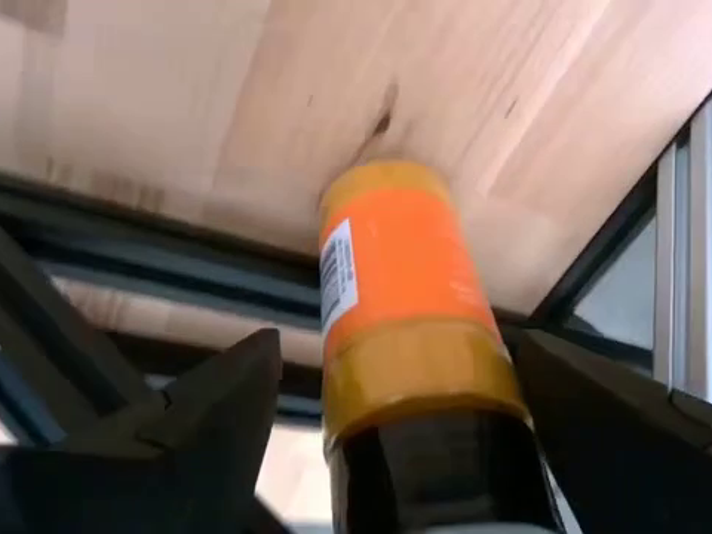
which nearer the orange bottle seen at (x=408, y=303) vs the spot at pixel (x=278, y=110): orange bottle seen at (x=408, y=303)
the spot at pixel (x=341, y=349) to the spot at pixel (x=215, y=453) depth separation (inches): 1.4
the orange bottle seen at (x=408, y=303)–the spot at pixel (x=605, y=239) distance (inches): 5.3
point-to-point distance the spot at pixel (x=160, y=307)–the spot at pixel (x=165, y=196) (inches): 2.0
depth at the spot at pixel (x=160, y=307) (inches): 7.4
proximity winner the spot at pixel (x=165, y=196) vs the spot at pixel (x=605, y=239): spot at pixel (x=165, y=196)
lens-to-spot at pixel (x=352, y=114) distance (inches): 6.0
